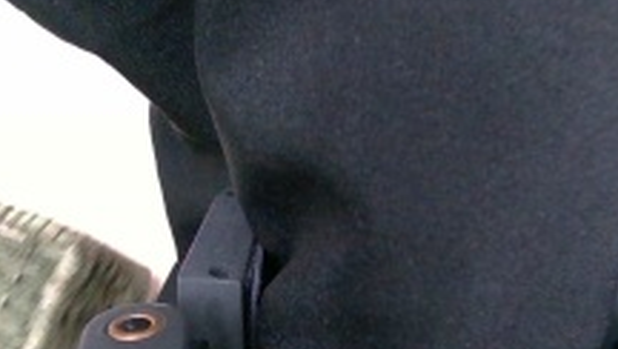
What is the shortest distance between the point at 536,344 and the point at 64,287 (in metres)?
0.234

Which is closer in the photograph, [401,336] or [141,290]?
[401,336]

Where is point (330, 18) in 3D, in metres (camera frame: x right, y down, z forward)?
(0.003, -0.017, 0.071)

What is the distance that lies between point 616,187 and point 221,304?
48 mm

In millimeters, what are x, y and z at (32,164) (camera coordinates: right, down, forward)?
(-123, -4, 287)

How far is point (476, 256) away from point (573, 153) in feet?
0.050

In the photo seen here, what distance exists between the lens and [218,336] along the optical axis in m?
0.078

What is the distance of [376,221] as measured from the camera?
0.229ft

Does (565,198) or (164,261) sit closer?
(565,198)

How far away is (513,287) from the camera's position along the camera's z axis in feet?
0.219

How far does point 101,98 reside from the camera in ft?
0.969

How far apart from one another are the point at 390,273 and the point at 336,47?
26 mm

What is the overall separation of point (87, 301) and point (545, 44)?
240 millimetres

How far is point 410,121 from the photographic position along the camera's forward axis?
0.226ft

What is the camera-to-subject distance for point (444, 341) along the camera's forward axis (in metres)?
0.068

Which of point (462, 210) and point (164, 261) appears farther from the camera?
point (164, 261)

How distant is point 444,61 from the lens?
2.65 inches

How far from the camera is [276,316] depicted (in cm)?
7.6

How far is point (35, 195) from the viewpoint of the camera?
284 millimetres

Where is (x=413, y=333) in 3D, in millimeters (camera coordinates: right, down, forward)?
(12, 18, 69)
